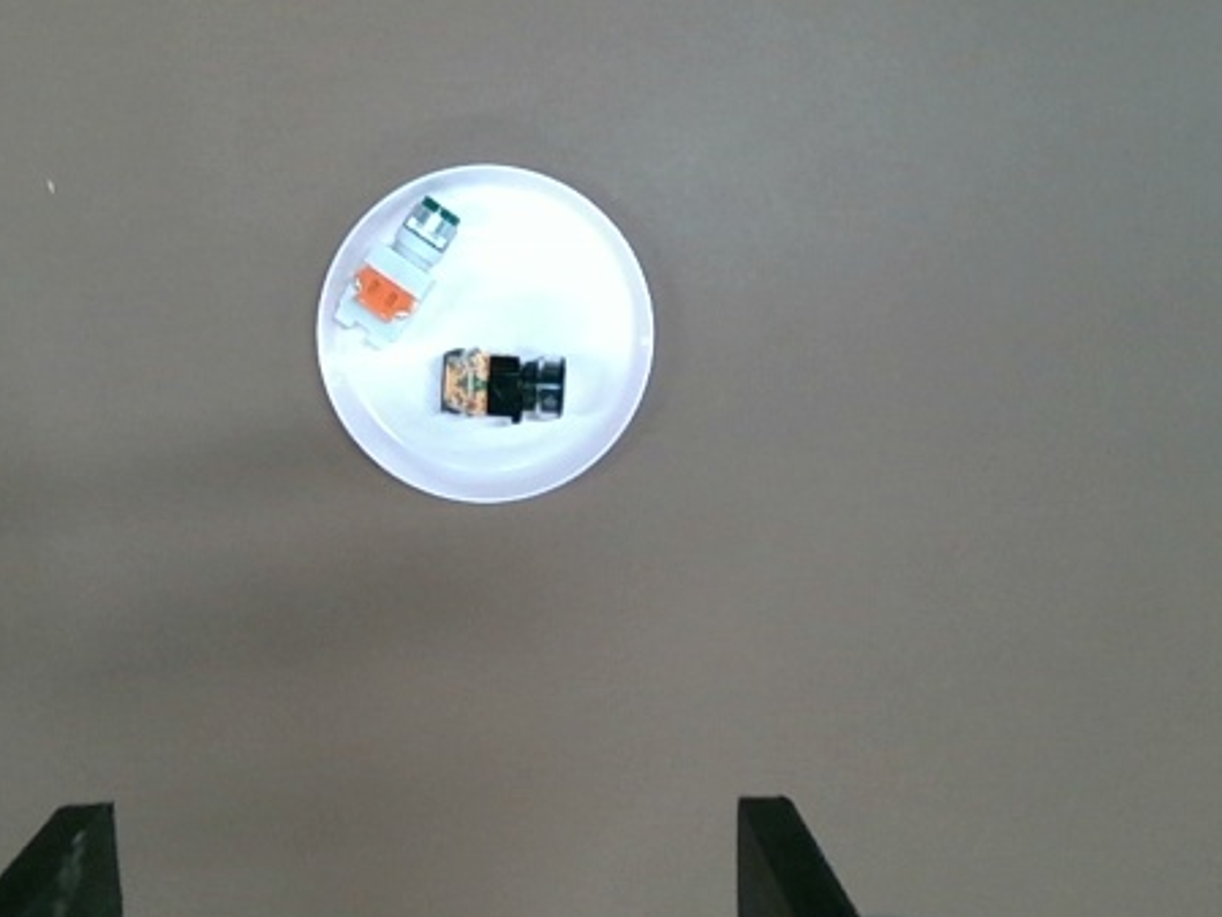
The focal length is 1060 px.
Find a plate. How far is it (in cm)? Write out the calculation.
Pixel: (534, 276)
Endpoints: (484, 167), (484, 502)
Size in the image = 502 - 167 = 335 px
True size ≈ 18.4 cm
Depth = focal length * true size / size in the image = 1060 * 18.4 / 335 = 58.2 cm
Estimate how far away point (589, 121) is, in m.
0.58
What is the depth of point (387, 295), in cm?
56.4
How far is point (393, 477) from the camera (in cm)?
60.8
